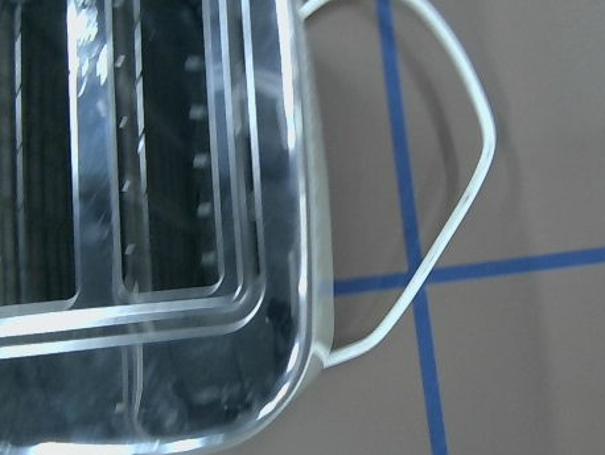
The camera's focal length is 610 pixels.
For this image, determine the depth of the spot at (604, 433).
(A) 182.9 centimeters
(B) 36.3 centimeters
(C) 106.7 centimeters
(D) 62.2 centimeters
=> (B)
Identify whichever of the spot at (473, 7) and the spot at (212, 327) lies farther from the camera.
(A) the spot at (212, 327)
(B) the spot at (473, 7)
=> (B)
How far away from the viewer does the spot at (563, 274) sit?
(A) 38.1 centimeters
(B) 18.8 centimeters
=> (A)
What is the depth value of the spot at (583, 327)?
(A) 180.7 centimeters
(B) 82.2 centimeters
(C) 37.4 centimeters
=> (C)
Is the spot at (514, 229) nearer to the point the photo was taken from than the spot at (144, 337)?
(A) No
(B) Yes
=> (A)
